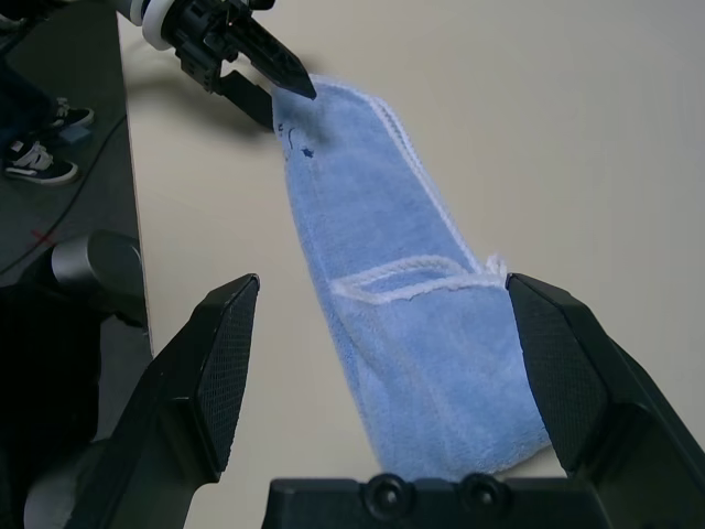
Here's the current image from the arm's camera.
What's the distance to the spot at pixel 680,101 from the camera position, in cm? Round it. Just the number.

36

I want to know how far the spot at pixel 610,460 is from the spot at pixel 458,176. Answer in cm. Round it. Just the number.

29

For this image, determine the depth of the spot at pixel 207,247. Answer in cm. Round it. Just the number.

33

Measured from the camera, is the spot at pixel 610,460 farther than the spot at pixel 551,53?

no

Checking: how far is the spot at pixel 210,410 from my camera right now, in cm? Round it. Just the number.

9

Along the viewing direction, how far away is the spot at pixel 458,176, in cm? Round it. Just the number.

34

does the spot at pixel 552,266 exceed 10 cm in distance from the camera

yes

